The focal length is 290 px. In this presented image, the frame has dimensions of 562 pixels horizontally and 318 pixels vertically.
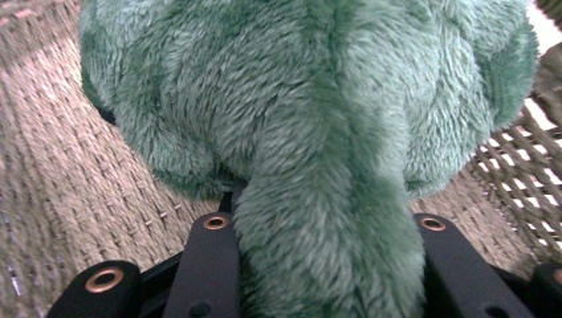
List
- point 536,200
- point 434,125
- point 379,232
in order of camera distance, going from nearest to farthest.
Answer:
1. point 379,232
2. point 434,125
3. point 536,200

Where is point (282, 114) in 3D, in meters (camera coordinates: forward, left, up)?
(0.070, 0.000, 0.011)

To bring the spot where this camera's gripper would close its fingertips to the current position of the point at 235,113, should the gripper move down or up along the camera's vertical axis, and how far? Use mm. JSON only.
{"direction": "up", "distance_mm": 20}

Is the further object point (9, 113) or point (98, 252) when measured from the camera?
point (9, 113)

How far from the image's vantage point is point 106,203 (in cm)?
18.7

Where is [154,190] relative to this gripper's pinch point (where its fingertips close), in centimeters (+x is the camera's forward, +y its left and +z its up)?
(7.6, 9.3, -1.3)

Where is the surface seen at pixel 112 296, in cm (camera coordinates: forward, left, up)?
(5.6, 3.3, -2.7)

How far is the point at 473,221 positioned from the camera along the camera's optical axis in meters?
0.185

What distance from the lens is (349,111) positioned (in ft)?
0.221

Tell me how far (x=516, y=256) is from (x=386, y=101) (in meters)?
0.182

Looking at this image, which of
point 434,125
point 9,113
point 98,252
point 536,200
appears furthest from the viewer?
point 9,113

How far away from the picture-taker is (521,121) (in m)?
0.142

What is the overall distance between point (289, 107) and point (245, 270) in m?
0.040

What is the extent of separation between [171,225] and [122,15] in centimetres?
13.8

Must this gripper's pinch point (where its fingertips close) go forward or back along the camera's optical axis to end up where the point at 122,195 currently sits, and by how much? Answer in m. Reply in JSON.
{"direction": "forward", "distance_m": 0.075}

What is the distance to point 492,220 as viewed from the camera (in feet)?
0.608

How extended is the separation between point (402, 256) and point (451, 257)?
13mm

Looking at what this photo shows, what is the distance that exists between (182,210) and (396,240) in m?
0.156

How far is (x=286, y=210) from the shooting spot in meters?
0.065

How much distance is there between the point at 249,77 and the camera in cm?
7.3

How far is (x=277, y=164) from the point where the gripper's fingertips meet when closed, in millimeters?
46

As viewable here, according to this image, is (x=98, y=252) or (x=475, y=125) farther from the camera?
(x=98, y=252)

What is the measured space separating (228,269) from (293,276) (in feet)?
0.045

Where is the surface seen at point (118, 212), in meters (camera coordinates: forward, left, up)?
(0.186, 0.106, -0.035)

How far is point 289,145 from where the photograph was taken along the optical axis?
6.8 cm

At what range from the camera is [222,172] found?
0.298ft

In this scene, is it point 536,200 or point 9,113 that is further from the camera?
point 9,113
